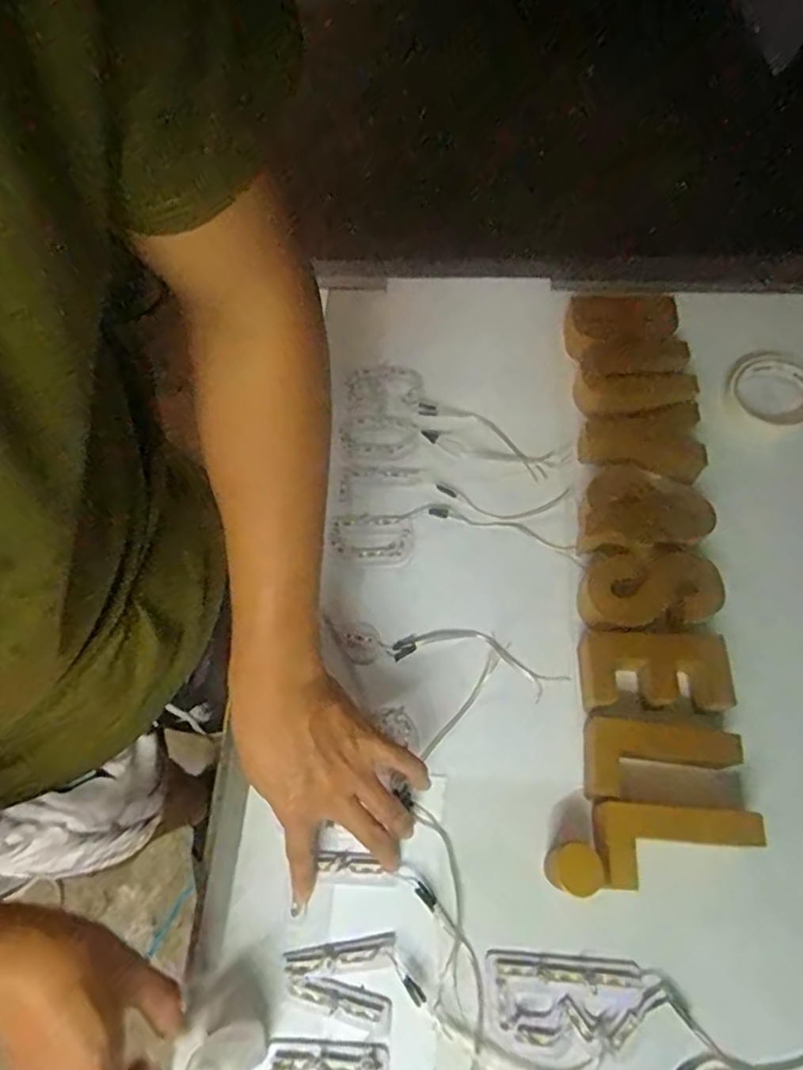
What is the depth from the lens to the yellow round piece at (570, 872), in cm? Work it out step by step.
Edges: (543, 869), (604, 869)
Actual size across the view ≈ 4.5 cm
Apparent size = 604 - 543 = 61 px
Focal length ≈ 630 px
Distance = focal length × actual size / apparent size = 630 × 4.5 / 61 = 46.5 cm
